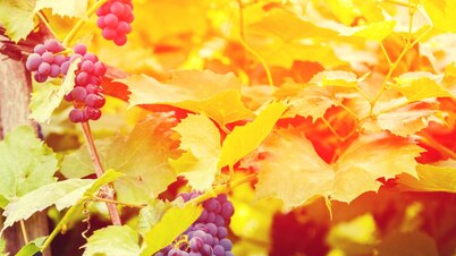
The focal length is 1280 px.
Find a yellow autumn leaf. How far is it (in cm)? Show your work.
Pixel: (327, 176)
Endpoints: (259, 175), (421, 152)
Apparent span = √((421 - 259)² + (175 - 152)²) = 164 px
Actual span ≈ 14.5 cm
Depth = focal length × actual span / apparent span = 1280 × 14.5 / 164 = 113.2 cm
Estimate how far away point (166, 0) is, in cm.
153.0
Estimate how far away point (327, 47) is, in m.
1.296
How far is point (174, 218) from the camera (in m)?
1.042
